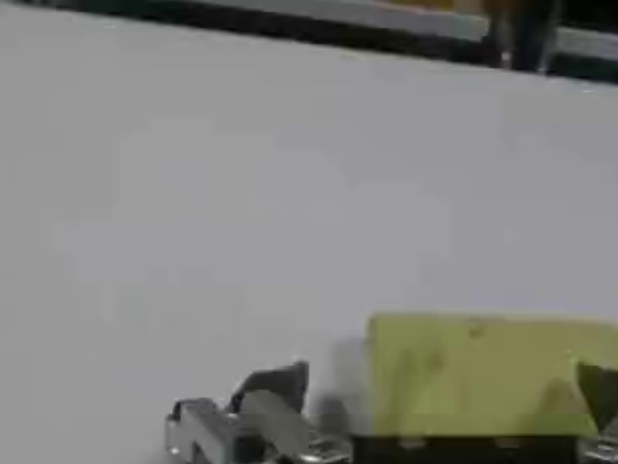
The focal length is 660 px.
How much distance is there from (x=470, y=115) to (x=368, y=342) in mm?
280

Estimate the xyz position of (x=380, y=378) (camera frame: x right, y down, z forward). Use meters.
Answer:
(0.026, 0.052, 0.237)

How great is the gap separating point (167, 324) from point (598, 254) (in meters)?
0.217

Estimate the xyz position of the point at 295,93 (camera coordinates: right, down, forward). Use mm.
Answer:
(-8, -101, 484)

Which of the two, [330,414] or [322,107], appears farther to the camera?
[322,107]

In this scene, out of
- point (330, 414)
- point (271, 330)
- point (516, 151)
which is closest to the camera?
point (330, 414)

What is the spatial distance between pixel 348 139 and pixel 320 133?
1.9cm

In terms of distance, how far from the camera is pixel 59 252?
30.0cm

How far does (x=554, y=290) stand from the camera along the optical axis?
30.0 cm

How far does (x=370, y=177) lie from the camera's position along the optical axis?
0.384 meters

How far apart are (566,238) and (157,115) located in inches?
10.22

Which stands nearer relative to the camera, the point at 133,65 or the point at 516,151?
the point at 516,151

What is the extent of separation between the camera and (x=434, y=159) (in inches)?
16.24

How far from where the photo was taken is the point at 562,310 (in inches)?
11.35

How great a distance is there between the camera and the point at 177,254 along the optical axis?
0.304 meters

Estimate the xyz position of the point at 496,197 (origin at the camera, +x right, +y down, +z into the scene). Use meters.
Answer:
(0.109, -0.020, 0.374)

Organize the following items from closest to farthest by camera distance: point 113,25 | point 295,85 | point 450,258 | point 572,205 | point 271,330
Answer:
point 271,330 → point 450,258 → point 572,205 → point 295,85 → point 113,25

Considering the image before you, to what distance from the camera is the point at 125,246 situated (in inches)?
12.04

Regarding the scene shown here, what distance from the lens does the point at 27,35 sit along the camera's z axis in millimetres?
534

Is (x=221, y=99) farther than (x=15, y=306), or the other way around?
(x=221, y=99)

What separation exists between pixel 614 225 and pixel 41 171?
310 millimetres

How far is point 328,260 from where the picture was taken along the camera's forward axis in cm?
30.8

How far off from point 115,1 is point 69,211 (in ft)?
3.558
